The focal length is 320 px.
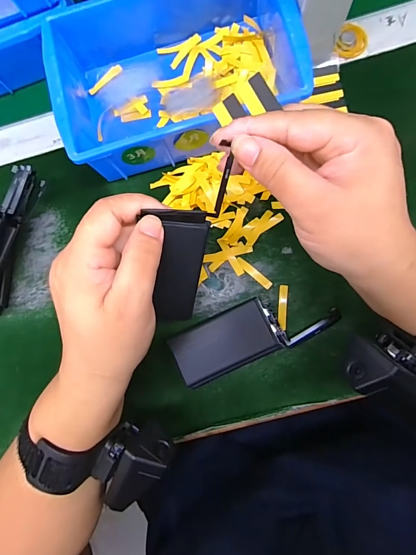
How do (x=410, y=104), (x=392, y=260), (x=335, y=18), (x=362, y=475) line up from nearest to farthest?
1. (x=392, y=260)
2. (x=362, y=475)
3. (x=335, y=18)
4. (x=410, y=104)

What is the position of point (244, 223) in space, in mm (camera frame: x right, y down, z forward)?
(33, -49, 293)

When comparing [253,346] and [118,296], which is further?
[253,346]

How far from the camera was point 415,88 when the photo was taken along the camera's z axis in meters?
0.29

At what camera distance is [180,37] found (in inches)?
12.16

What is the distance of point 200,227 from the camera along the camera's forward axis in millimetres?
197

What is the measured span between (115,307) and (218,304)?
134 mm

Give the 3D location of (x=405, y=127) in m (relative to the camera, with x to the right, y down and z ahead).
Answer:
(0.178, -0.135, 0.288)

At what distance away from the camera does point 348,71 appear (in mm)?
290

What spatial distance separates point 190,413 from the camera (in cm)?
27.6

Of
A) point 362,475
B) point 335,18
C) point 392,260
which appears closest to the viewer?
point 392,260

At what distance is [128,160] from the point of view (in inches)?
10.86

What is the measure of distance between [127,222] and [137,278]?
3.7cm

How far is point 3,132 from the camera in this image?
1.089 feet

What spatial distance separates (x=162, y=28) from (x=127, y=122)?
91 mm

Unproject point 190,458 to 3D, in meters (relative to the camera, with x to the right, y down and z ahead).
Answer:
(-0.018, 0.190, 0.336)

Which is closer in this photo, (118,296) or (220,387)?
(118,296)

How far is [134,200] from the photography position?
182 millimetres

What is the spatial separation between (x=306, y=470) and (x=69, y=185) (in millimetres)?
338

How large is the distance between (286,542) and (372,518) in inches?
2.24

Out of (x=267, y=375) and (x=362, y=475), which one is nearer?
(x=362, y=475)

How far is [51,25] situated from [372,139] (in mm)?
281

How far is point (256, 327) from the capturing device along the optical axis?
271 mm
